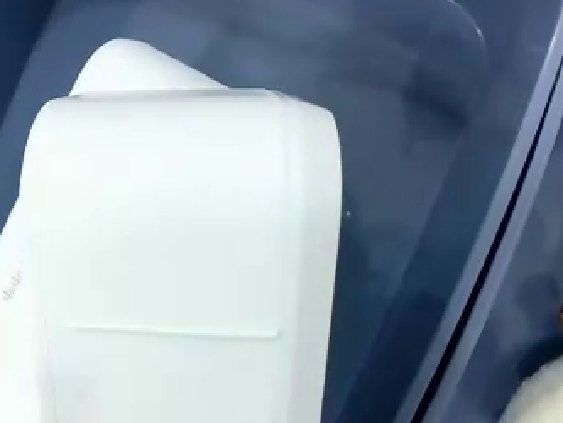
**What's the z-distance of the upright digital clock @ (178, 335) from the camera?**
approximately 0.085 m

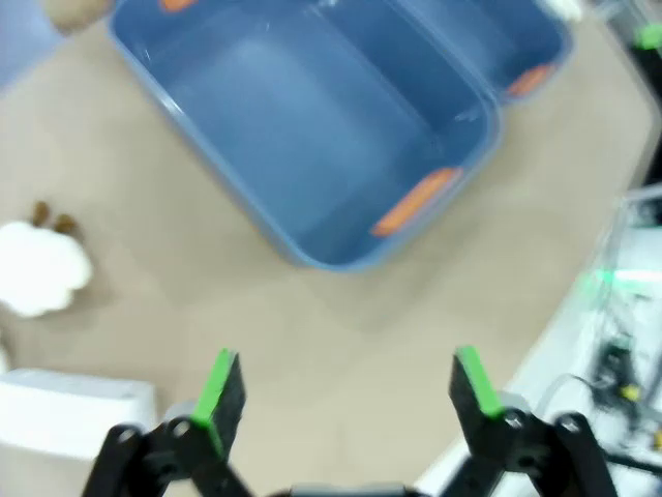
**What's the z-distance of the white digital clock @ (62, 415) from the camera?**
approximately 0.209 m

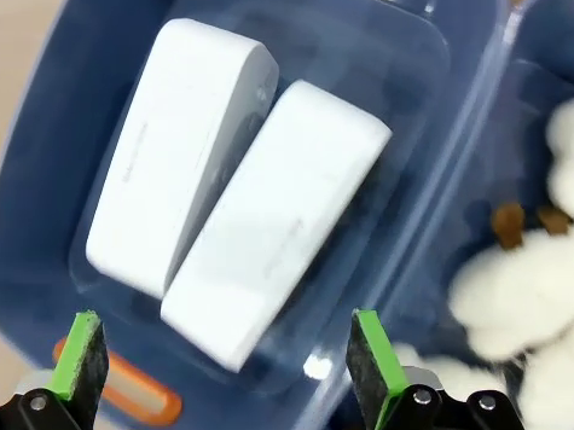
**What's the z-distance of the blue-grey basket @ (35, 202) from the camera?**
approximately 0.258 m

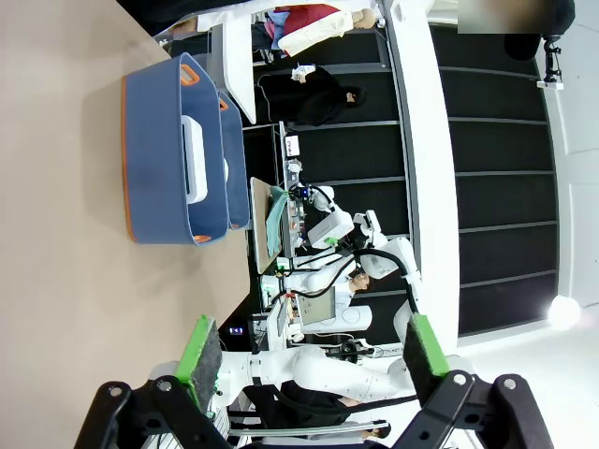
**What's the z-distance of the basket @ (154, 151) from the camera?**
approximately 0.413 m

